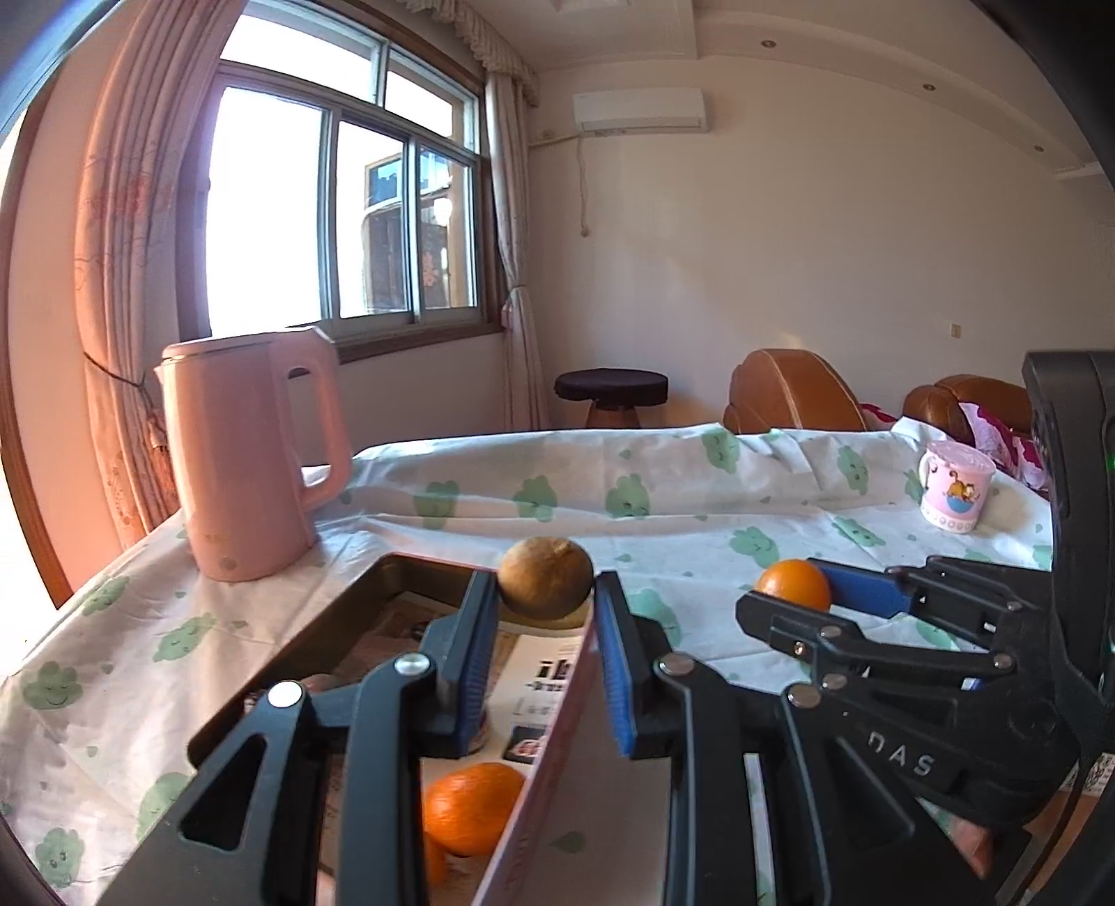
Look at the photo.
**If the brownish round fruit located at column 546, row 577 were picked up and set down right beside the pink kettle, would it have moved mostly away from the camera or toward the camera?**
away from the camera

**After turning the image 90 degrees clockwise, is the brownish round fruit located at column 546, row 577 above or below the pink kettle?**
below

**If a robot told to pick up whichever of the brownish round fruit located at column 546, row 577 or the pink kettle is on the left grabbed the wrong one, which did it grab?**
the brownish round fruit

